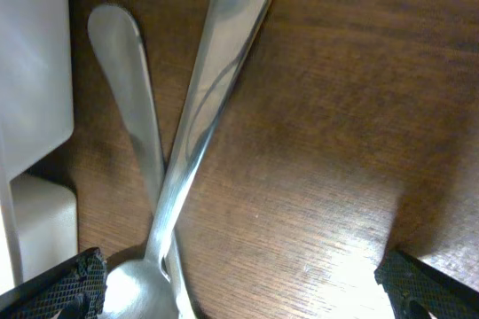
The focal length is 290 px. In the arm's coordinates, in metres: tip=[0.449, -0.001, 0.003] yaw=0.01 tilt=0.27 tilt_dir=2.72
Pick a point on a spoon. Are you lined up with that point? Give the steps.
Spoon: pixel (111, 26)
Going straight down, the gripper lands at: (252, 241)
Offset right in the picture ≈ -0.049 m
Offset up in the picture ≈ 0.074 m
Picture right, in the arm's axes = (cos(yaw), sin(yaw)) = (cos(0.01), sin(0.01)) = (1.000, 0.010)
Picture up, in the arm's axes = (-sin(yaw), cos(yaw)) = (-0.010, 1.000)
Move = offset right × picture right + offset up × picture up = -0.049 × (1.000, 0.010) + 0.074 × (-0.010, 1.000) = (-0.050, 0.074) m
New position = tip + move = (0.449, -0.001) + (-0.050, 0.074) = (0.399, 0.073) m
Length of the move = √((-0.050)² + 0.074²) = 0.089 m
Lined up (within 0.02 m)? 0.089 ≥ 0.02, so no
